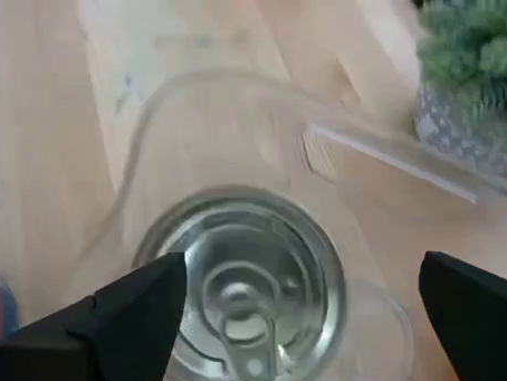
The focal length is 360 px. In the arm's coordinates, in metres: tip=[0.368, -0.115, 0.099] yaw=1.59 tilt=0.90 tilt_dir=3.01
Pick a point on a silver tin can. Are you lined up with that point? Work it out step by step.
Silver tin can: at (242, 296)
Going straight down, the gripper lands at: (255, 327)
Error right in the picture: about -0.008 m
Error up in the picture: about 0.015 m
Picture right, in the arm's axes = (cos(yaw), sin(yaw)) = (cos(1.59), sin(1.59)) = (-0.019, 1.000)
Picture up, in the arm's axes = (-sin(yaw), cos(yaw)) = (-1.000, -0.019)
Move = error right * picture right + error up * picture up = -0.008 * (-0.019, 1.000) + 0.015 * (-1.000, -0.019) = (-0.015, -0.008) m
Goal = tip + move = (0.368, -0.115) + (-0.015, -0.008) = (0.353, -0.123) m
Length of the move = sqrt((-0.015)^2 + (-0.008)^2) = 0.017 m
Lined up (within 0.02 m)? 0.017 < 0.02, so yes
